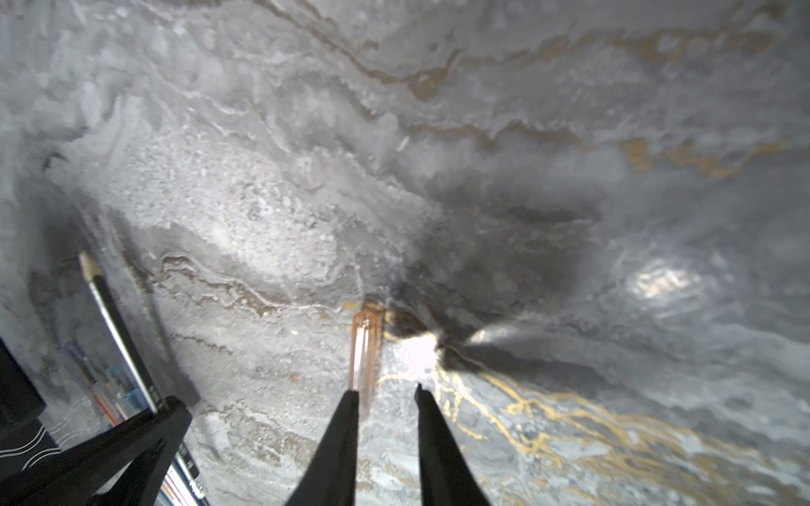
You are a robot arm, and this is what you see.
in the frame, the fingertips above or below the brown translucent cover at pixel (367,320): below
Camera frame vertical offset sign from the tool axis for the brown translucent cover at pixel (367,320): up
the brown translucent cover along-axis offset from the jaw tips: 2.4 centimetres
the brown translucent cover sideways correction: left by 1.1 centimetres
